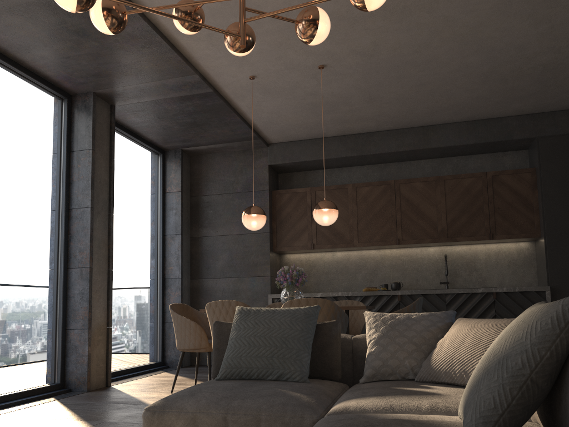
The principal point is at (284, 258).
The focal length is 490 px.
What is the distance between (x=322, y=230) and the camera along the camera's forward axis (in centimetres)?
668

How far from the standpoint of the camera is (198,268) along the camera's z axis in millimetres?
6969

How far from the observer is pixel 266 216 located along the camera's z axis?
22.2 ft

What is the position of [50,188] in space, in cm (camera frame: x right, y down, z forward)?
(-228, -68, 478)

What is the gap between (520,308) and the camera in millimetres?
5707

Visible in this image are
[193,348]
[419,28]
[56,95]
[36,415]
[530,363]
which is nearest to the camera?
[530,363]

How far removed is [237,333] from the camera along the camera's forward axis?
9.12 feet

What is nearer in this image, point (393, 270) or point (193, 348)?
point (193, 348)

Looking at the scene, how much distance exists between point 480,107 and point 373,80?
5.13 ft

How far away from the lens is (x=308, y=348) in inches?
104

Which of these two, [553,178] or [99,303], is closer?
[99,303]

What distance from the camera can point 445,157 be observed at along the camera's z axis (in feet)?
21.8

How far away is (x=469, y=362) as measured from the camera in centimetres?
223

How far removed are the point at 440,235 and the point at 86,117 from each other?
4.34 metres

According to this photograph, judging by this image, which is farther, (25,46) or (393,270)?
(393,270)

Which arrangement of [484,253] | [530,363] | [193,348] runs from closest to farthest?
[530,363] < [193,348] < [484,253]

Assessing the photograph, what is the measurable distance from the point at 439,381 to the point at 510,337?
3.37ft

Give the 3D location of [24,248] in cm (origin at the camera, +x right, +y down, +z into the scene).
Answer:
(-235, -9, 443)

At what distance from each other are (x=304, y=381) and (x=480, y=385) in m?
1.26

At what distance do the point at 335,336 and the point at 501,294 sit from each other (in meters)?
3.78

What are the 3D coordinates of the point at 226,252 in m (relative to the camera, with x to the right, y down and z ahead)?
(-0.81, -0.08, 6.87)

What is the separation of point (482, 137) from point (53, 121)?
4.91 m

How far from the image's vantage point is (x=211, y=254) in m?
6.94
